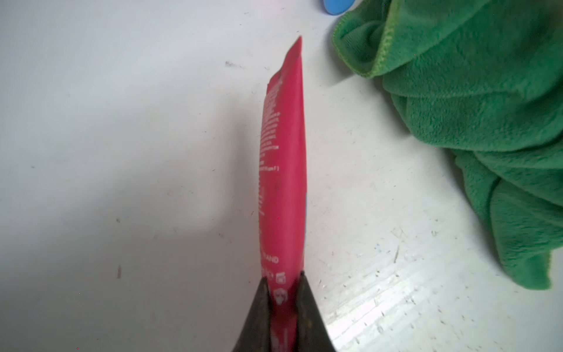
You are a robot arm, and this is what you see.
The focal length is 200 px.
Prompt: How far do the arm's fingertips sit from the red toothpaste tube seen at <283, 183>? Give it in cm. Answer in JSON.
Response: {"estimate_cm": 5.0}

